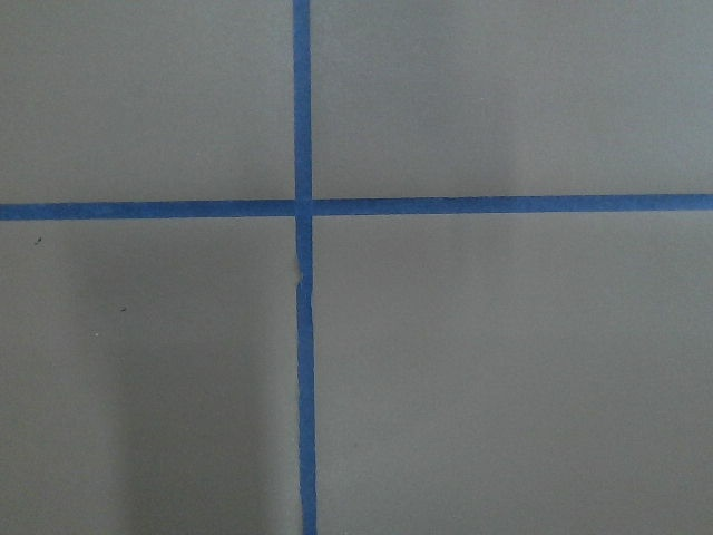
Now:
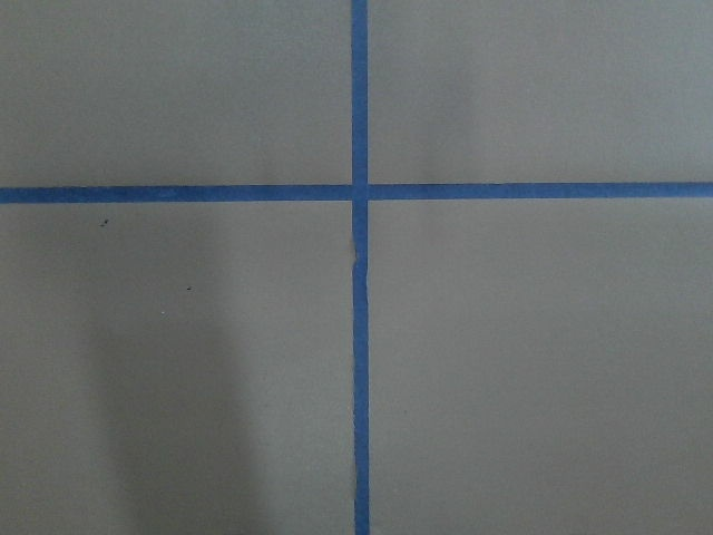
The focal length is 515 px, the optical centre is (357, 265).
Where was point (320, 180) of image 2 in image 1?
[261, 195]
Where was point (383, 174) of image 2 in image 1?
[328, 188]
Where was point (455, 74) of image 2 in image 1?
[402, 84]
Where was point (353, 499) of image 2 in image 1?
out of view
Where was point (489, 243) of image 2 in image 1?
[444, 262]
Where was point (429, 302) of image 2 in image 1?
[379, 325]
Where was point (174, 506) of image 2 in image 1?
out of view
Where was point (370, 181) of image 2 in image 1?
[314, 195]
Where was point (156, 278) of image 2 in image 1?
[90, 298]
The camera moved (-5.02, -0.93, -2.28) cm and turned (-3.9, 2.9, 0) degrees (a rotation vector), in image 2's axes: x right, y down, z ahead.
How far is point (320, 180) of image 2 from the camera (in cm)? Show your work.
Match in image 1: (261, 195)
Lens distortion: small
Without the rotation = (261, 195) rotated by (3.9, -2.9, 0) degrees = (232, 158)
Parallax in x = 232 - 320 = -88 px
Pixels from centre = 232 - 357 = -125 px
Depth = (focal length · move right - pixels from centre · move ahead) / parallax = (515 · (-5.02) - (-125) · (-2.28)) / (-88) = (-2585.3 - 285) / (-88) = -2870.3 / (-88) = 32.6 cm
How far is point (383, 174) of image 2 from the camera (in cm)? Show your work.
Match in image 1: (328, 188)
Lens distortion: small
Without the rotation = (328, 188) rotated by (3.9, -2.9, 0) degrees = (301, 151)
Parallax in x = 301 - 383 = -82 px
Pixels from centre = 301 - 357 = -56 px
Depth = (focal length · move right - pixels from centre · move ahead) / parallax = (515 · (-5.02) - (-56) · (-2.28)) / (-82) = (-2585.3 - 127.68) / (-82) = -2712.98 / (-82) = 33.1 cm
